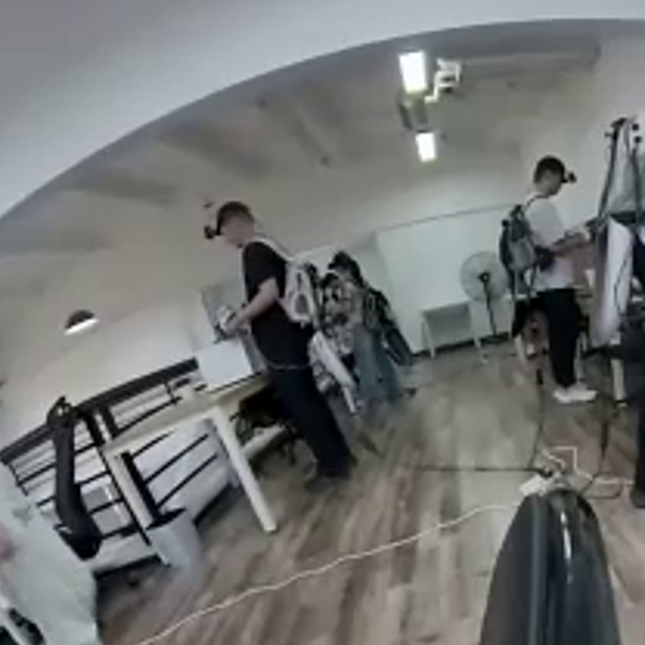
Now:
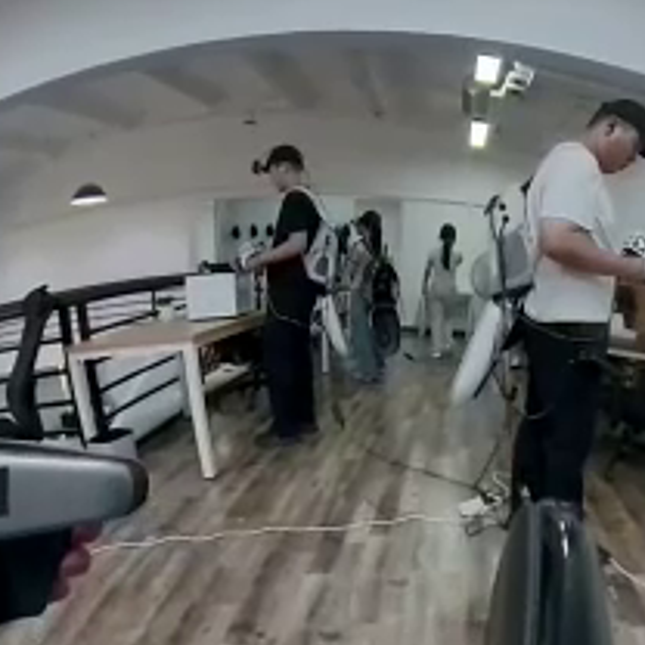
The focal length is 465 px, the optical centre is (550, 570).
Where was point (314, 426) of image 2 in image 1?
[354, 459]
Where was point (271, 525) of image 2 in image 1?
[342, 556]
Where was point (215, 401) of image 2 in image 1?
[259, 465]
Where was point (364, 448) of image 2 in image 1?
[411, 465]
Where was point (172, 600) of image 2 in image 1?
out of view
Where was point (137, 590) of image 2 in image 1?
out of view
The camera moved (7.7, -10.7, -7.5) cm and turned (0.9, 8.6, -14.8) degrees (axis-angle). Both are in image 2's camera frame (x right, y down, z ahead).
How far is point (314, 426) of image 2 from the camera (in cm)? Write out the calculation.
Match in image 1: (354, 459)
Lens distortion: too large to triangulate
Depth ~ 292.6 cm
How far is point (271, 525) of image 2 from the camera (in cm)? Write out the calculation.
Match in image 1: (342, 556)
Lens distortion: too large to triangulate
Depth ~ 191.8 cm
